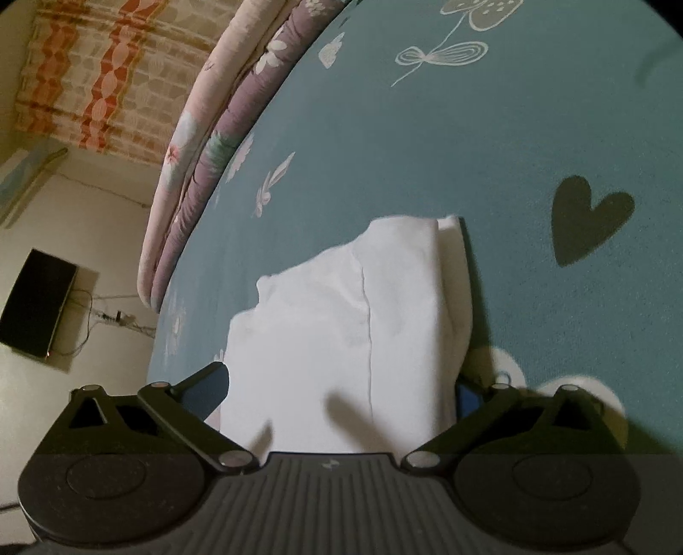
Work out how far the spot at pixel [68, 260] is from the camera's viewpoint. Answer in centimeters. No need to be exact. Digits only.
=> 173
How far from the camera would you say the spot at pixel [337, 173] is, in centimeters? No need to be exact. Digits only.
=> 29
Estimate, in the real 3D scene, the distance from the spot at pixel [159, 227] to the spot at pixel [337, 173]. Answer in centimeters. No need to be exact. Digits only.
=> 112
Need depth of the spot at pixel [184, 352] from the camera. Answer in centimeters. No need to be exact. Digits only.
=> 63
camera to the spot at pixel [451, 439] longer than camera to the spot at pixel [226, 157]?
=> nope
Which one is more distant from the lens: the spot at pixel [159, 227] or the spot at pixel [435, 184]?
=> spot at pixel [159, 227]
